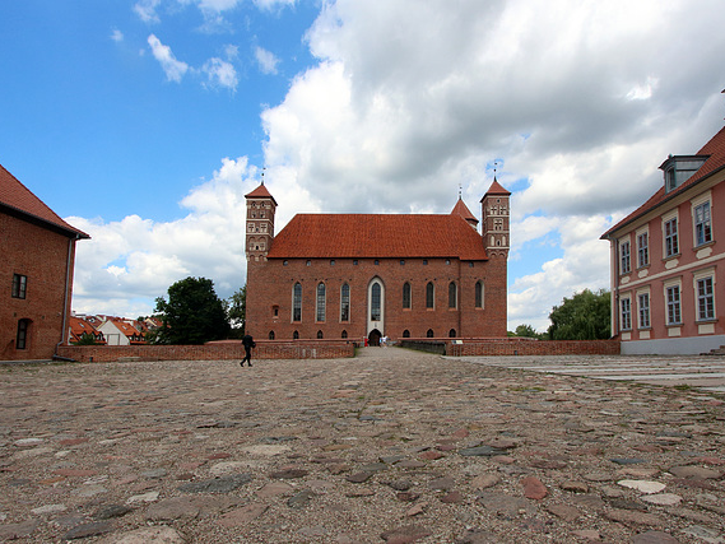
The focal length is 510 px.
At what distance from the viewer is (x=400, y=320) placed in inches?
1894

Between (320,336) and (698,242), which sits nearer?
(698,242)

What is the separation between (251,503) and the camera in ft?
7.53

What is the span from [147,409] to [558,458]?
4.40 meters

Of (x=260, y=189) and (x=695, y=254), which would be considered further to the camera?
(x=260, y=189)

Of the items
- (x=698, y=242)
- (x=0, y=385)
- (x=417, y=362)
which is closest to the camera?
(x=0, y=385)

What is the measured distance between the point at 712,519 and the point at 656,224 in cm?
2279

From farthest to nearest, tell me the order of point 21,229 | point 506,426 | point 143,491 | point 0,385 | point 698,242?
point 21,229
point 698,242
point 0,385
point 506,426
point 143,491

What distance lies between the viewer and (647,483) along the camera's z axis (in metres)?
2.41

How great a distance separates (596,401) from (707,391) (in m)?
1.51

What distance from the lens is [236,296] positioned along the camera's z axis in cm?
6444

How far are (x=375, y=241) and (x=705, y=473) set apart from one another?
48719mm

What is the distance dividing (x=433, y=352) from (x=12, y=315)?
1922 centimetres

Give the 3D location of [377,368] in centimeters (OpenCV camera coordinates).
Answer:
(38, 236, 1236)

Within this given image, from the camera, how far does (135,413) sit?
528 centimetres

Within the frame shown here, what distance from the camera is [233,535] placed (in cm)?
194

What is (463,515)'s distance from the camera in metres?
2.09

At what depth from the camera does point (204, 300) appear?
54393 mm

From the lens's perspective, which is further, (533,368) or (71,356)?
(71,356)

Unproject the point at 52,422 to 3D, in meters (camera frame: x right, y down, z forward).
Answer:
(-2.88, 1.40, 4.77)

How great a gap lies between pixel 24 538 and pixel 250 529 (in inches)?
33.5

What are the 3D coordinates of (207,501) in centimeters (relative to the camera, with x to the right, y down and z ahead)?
(-71, 105, 234)

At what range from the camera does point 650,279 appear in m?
21.8
